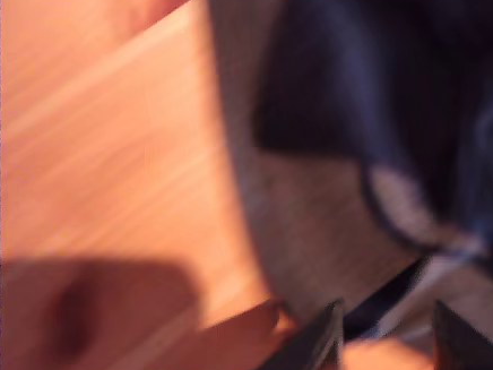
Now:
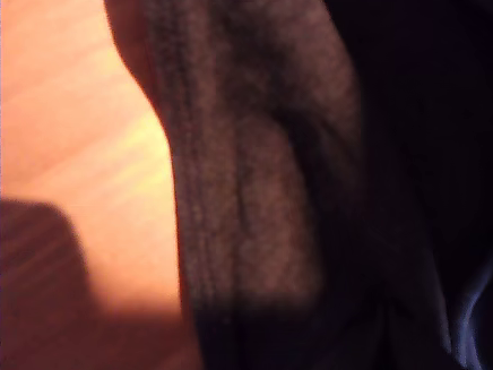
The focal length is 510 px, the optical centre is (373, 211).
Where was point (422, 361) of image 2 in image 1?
on the gripper
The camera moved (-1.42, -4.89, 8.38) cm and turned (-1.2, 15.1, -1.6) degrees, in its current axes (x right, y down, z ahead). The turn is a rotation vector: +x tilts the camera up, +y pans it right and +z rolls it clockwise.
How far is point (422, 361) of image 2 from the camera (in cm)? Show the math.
Match in image 1: it moves with the camera, so can't triangulate
Depth ≈ 9.8 cm
